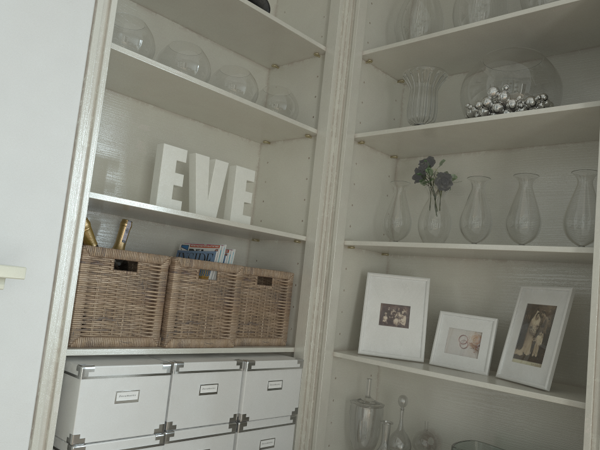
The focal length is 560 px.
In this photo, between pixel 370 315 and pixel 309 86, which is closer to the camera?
pixel 370 315

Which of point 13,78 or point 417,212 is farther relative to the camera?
point 417,212

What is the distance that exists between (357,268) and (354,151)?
0.45m

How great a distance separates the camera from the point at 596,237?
1.46 meters

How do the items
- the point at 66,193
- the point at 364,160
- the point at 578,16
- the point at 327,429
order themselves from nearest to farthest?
the point at 66,193, the point at 578,16, the point at 327,429, the point at 364,160

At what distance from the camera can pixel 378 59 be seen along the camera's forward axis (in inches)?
85.9

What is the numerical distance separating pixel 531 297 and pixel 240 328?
37.5 inches

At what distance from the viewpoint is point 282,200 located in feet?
7.30

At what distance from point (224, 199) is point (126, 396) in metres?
0.96

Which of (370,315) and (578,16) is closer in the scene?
(578,16)

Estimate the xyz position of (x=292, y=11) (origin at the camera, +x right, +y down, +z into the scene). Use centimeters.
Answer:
(-3, -89, 235)

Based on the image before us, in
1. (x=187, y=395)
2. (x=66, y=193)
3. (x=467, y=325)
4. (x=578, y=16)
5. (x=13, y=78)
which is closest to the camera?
(x=13, y=78)

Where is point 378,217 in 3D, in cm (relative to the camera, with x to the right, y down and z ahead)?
(32, -3, 228)

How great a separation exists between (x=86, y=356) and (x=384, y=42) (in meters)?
1.65

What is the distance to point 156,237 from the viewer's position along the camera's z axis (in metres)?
1.99

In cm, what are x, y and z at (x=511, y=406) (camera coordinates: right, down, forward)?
(72, 62, 191)

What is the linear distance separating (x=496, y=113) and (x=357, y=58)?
0.59 m

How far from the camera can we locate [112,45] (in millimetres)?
1504

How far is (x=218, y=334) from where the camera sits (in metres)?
1.80

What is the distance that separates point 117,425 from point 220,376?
0.35 meters

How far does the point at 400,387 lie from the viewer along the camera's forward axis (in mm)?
2207

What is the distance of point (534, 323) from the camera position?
1730 millimetres

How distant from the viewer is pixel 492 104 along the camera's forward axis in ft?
5.90
